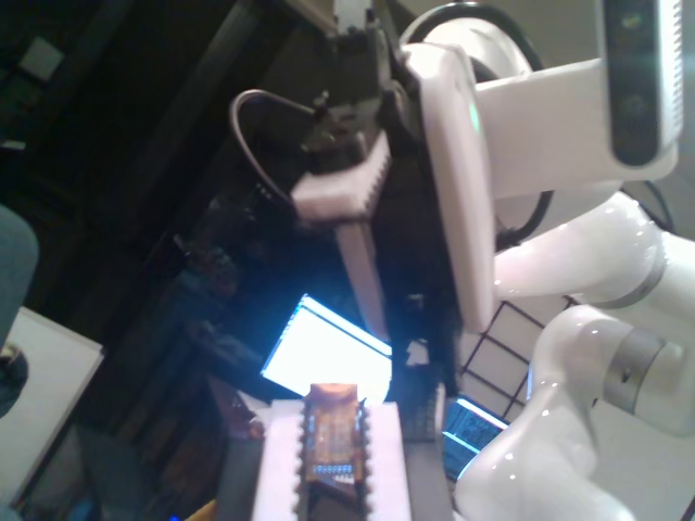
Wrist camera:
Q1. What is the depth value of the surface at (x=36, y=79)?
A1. 263.7 cm

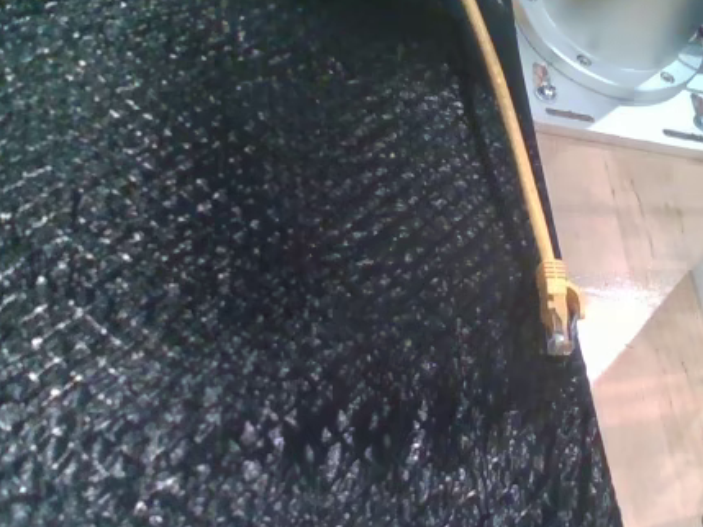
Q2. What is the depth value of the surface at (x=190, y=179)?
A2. 36.5 cm

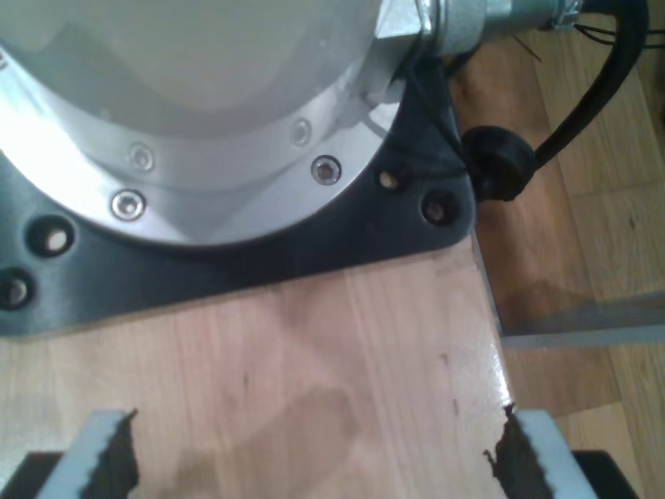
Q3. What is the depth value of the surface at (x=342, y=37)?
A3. 8.6 cm

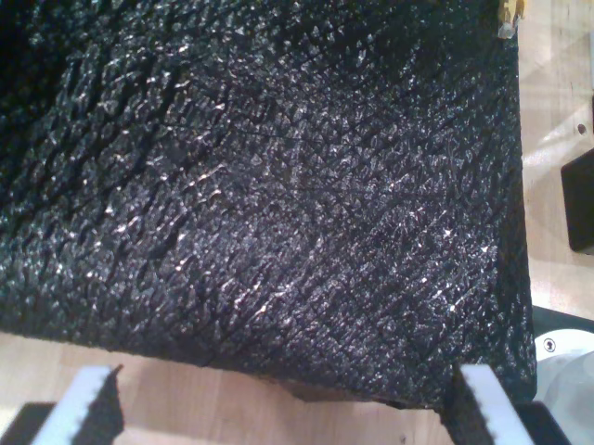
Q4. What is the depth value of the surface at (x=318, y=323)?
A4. 23.7 cm

